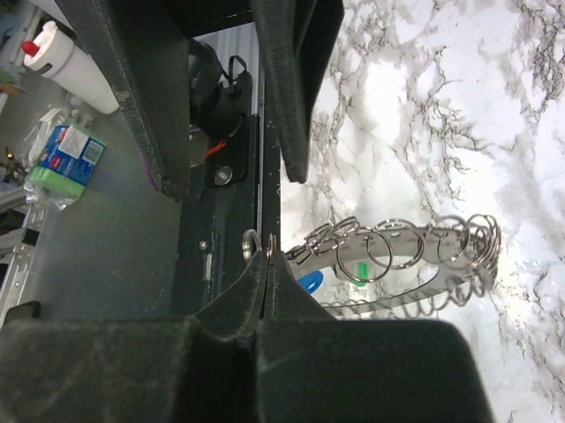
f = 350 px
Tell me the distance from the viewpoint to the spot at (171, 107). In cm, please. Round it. 13 centimetres.
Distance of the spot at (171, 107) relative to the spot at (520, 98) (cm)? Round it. 36 centimetres.
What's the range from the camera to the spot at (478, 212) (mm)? 320 millimetres.
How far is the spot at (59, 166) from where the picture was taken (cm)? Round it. 62 centimetres.
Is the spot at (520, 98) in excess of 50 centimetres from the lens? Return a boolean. False
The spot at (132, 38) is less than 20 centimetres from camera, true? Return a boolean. True
